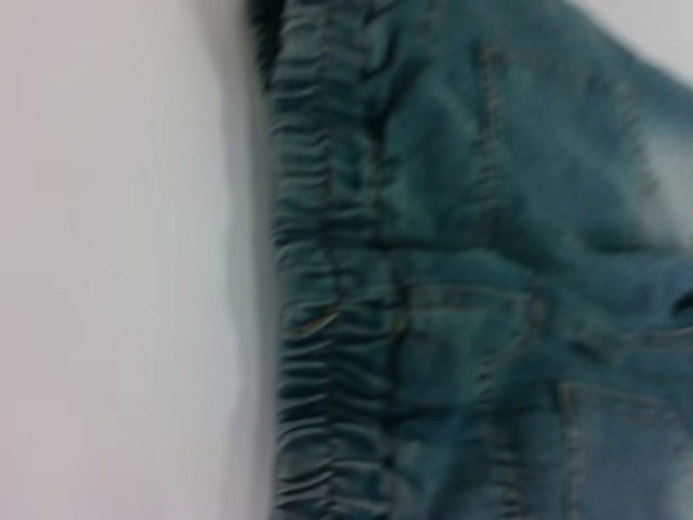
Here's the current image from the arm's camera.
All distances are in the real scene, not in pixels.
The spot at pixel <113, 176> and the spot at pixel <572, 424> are 21.4 centimetres apart.
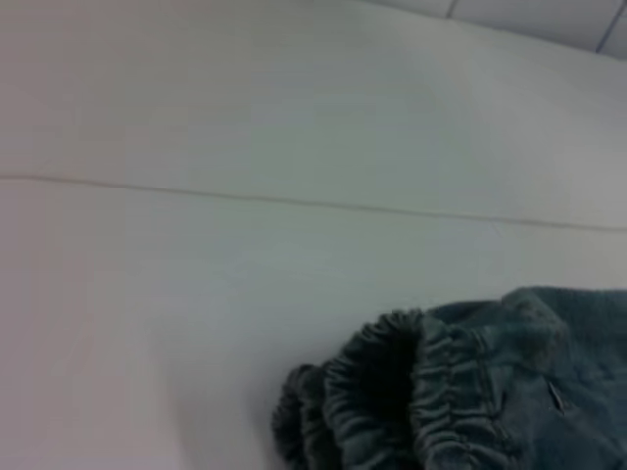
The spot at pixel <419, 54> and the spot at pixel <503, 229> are 38.8 centimetres apart.
